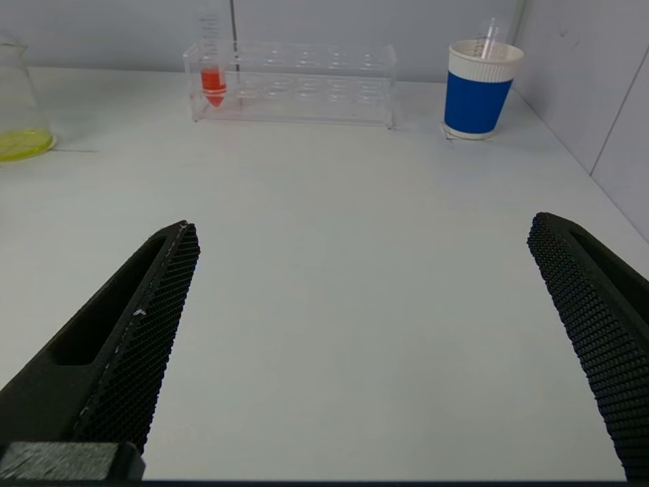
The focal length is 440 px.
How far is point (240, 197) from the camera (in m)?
0.39
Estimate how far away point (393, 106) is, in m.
0.57
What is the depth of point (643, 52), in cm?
37.5
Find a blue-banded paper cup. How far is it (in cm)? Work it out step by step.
Pixel: (481, 76)
Edges: (479, 139), (486, 58)
Size in pixels = √((486 - 479)² + (139 - 58)²) = 81 px
Actual size ≈ 9.0 cm
Distance = focal length · actual size / size in pixels = 440 · 9.0 / 81 = 48.9 cm
